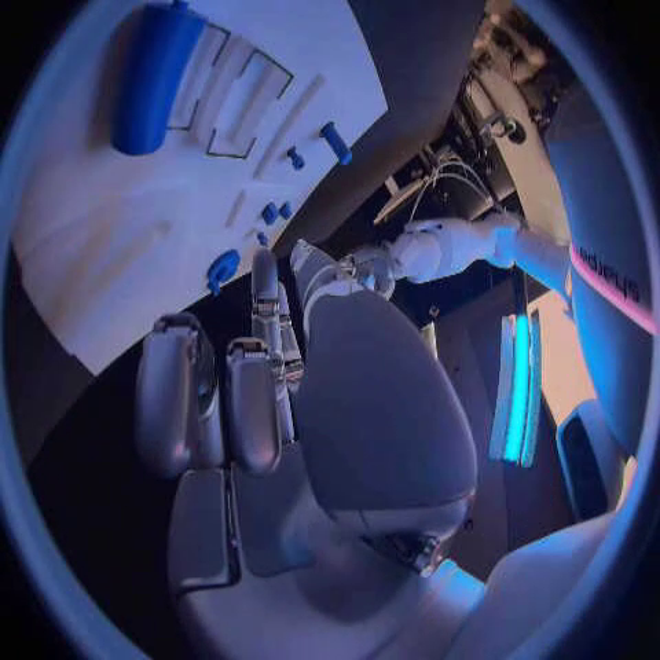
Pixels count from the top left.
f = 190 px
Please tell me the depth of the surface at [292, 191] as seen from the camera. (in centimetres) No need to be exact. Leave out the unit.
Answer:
25
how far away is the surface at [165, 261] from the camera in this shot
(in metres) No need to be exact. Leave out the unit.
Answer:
0.15
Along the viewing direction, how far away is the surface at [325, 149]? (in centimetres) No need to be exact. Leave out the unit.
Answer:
20
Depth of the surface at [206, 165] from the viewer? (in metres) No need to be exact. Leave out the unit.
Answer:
0.11
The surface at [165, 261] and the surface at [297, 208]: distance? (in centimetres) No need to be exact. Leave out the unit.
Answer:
24
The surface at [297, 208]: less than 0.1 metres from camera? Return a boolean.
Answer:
False
